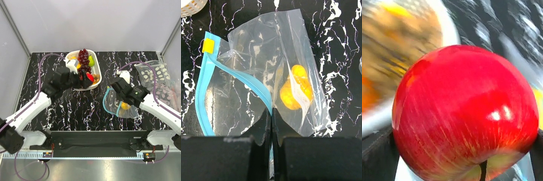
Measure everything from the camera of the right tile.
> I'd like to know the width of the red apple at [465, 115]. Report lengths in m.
0.073
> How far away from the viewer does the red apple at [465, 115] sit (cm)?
10.4
